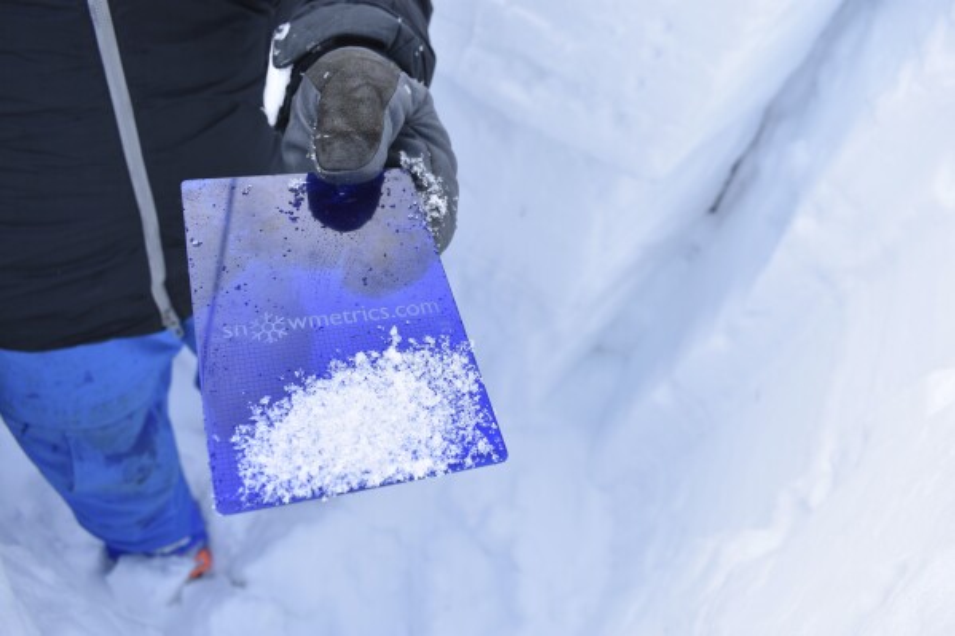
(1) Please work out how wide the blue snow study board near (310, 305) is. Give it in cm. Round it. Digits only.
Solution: 11
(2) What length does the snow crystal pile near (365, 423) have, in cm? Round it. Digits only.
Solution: 10
